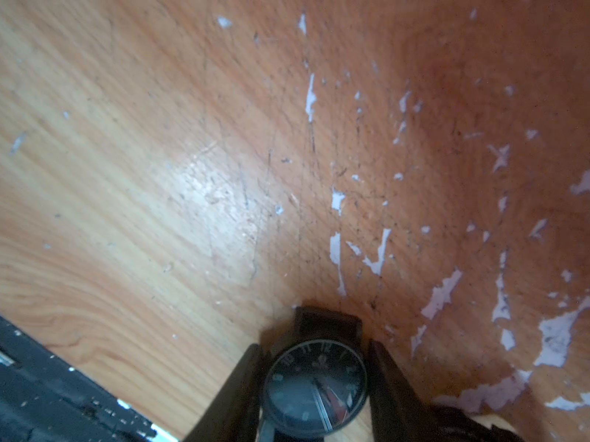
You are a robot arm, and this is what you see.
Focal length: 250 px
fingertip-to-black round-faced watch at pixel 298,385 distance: 1.5 centimetres
